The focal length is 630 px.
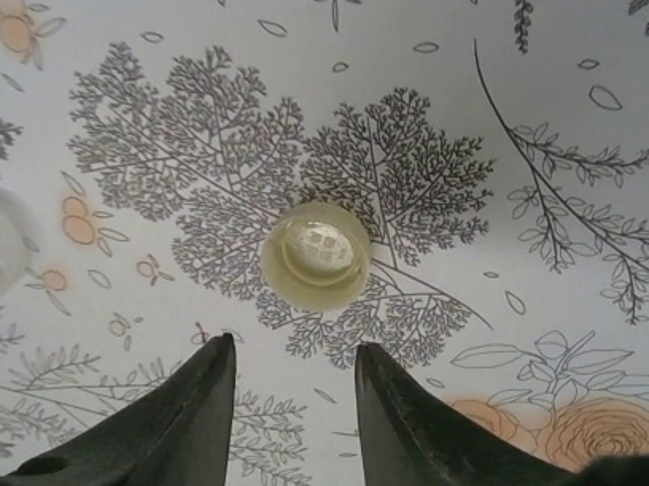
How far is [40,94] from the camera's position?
0.179 metres

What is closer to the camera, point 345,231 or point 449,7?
point 449,7

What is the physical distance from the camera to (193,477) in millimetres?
88

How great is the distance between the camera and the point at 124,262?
0.199 metres

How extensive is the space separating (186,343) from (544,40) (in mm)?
141

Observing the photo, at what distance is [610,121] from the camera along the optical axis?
153mm

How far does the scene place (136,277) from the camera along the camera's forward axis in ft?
0.660

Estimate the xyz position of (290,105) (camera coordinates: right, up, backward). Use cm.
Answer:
(-0.9, 3.6, -16.6)

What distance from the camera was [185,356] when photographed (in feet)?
0.695

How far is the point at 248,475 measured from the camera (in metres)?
0.232

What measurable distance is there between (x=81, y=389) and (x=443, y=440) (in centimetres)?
18.2

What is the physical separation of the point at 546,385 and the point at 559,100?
0.086 metres

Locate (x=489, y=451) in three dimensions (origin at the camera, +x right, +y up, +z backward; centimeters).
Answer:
(2.1, -2.7, -8.0)

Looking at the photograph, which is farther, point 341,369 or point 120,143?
point 341,369

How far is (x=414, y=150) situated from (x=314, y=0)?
45mm

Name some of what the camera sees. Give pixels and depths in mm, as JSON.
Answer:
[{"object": "pale cap", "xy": [317, 254], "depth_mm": 177}]

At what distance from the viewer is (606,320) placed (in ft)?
0.577
